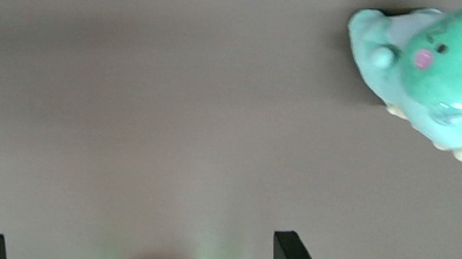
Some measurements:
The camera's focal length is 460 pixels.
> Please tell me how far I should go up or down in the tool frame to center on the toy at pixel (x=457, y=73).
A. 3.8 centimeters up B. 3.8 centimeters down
A
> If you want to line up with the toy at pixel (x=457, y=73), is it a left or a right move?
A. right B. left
A
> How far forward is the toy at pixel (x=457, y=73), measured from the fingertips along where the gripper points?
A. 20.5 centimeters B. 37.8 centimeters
A
